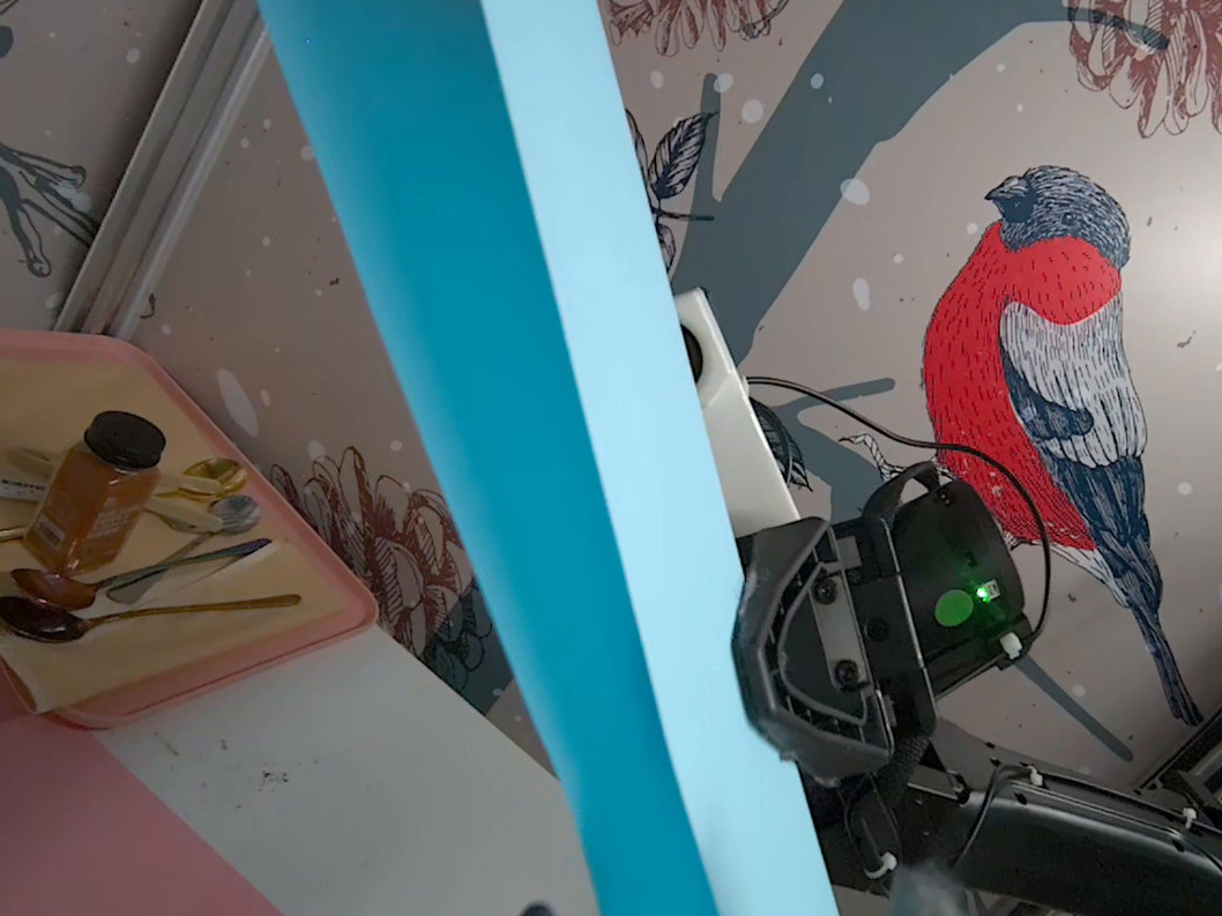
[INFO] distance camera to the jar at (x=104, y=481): 51.4cm
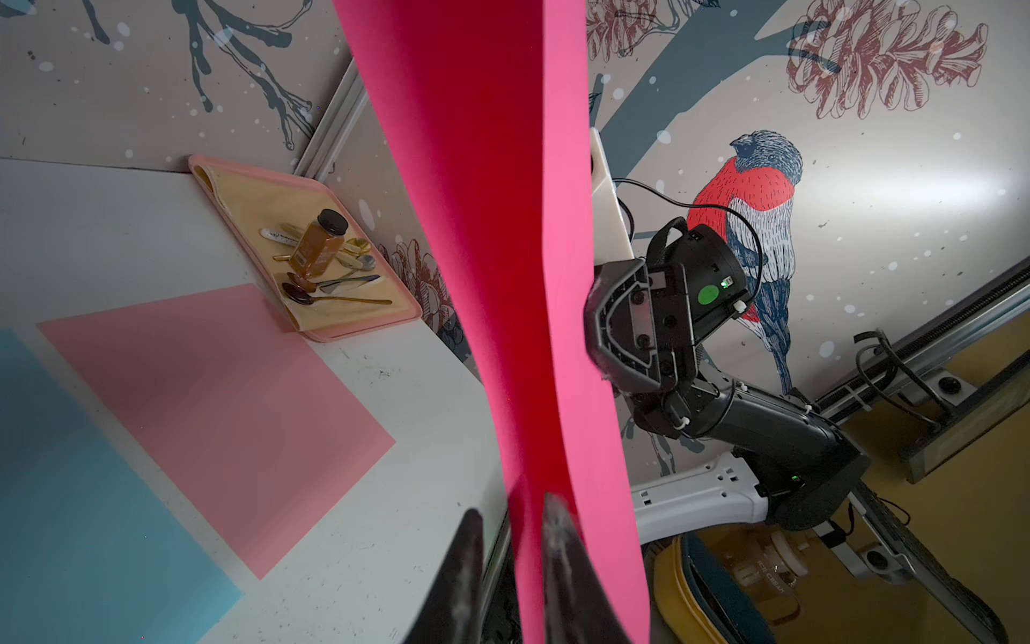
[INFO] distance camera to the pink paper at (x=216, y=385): 39.7cm
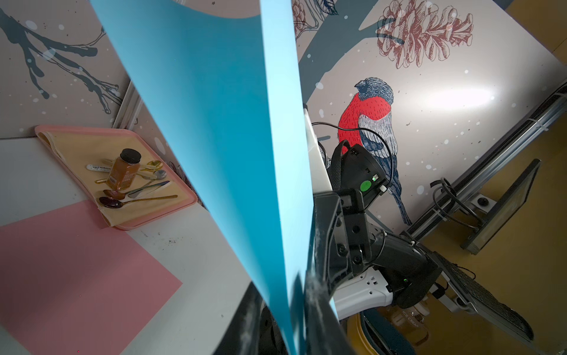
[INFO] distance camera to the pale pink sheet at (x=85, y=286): 35.9cm
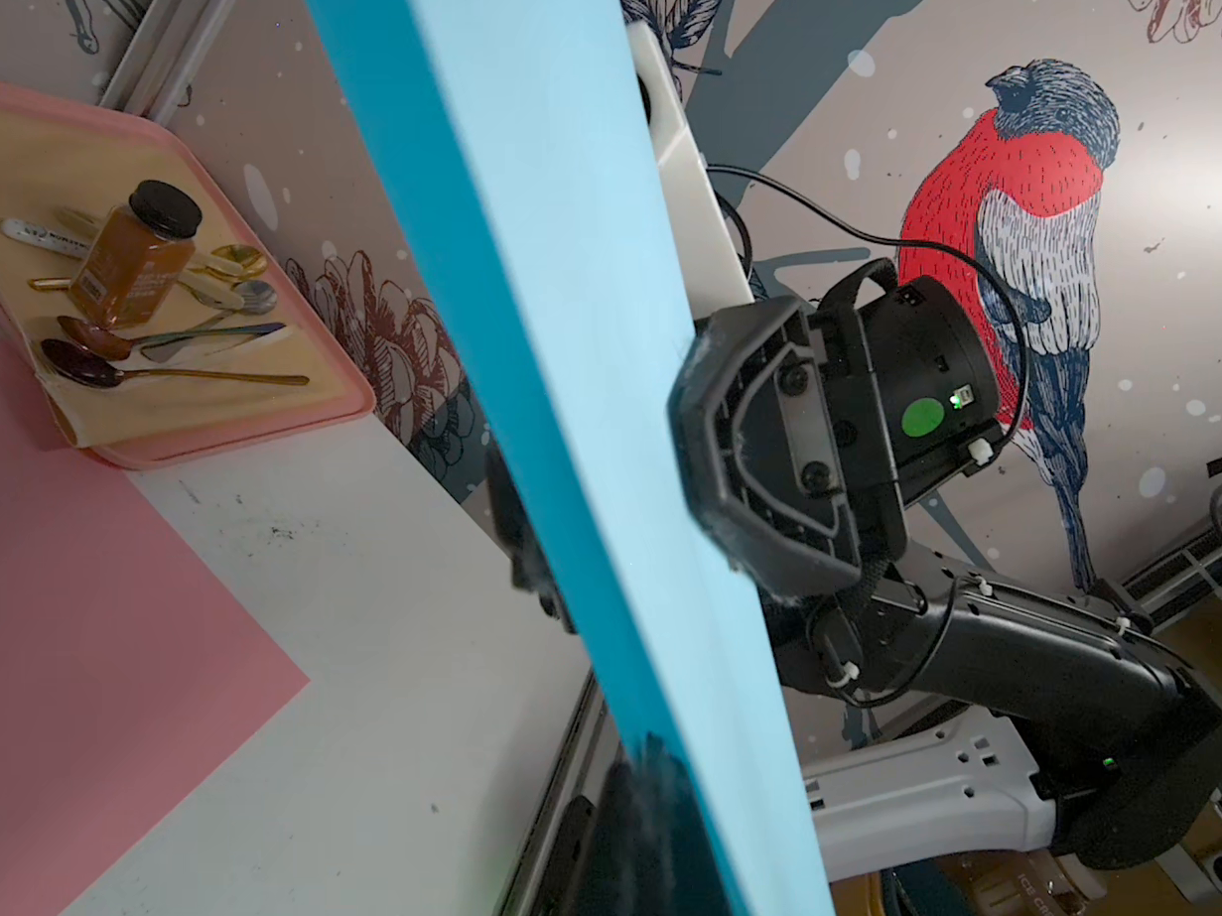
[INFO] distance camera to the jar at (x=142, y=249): 47.7cm
